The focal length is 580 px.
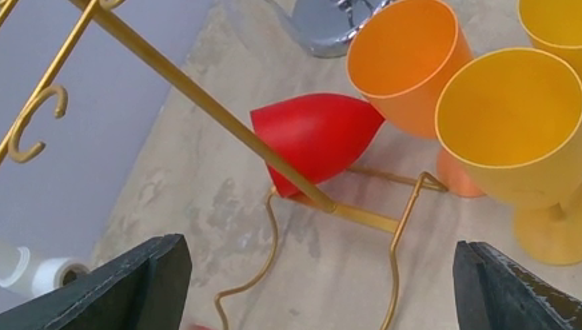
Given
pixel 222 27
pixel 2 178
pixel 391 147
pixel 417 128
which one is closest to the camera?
pixel 417 128

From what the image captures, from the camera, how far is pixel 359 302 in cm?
49.5

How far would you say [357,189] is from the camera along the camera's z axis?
0.553 meters

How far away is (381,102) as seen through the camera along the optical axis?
0.372 metres

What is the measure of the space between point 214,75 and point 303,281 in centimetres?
35.0

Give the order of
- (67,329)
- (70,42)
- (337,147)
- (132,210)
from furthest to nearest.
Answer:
(132,210), (337,147), (70,42), (67,329)

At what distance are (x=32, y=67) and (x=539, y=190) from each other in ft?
1.917

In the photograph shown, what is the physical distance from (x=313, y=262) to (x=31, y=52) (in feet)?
1.338

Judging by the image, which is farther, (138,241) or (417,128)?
(138,241)

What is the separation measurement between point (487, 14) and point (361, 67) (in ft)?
0.772

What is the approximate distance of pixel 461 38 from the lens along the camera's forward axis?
362 millimetres

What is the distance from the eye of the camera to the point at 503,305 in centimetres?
10.0

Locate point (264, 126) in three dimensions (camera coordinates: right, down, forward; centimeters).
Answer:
(-2.1, -3.3, 49.2)

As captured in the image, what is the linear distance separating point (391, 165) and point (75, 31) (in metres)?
0.344

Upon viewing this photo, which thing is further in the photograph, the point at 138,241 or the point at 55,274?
the point at 138,241

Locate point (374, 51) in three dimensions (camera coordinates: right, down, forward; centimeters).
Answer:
(6.2, -8.3, 41.5)

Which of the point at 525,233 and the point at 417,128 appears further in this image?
the point at 525,233

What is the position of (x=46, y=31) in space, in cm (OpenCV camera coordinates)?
(-28.1, -15.5, 69.2)

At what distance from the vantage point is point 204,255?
0.627 metres

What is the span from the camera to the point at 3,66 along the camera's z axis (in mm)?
659

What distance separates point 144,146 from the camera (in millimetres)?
789

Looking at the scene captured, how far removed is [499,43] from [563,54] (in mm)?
239

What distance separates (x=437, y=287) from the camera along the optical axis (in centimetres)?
46.1
